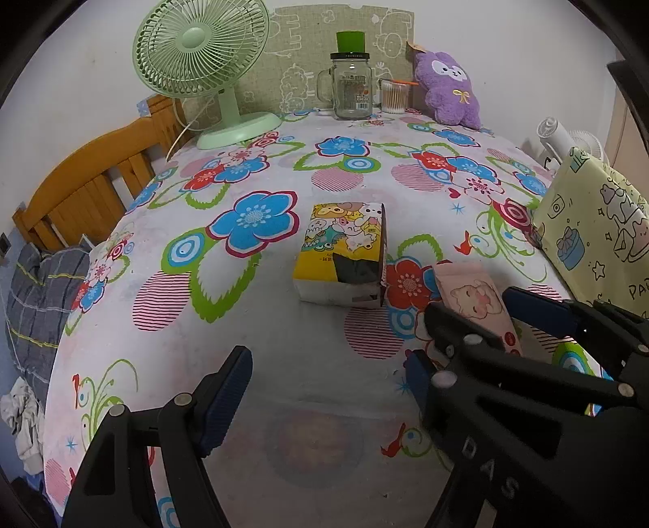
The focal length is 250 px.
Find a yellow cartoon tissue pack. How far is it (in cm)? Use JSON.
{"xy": [341, 259], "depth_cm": 13.4}
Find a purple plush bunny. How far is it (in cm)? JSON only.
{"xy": [451, 100], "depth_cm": 35.7}
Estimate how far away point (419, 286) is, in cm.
14.9
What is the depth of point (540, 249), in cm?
16.4
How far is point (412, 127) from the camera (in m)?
0.363
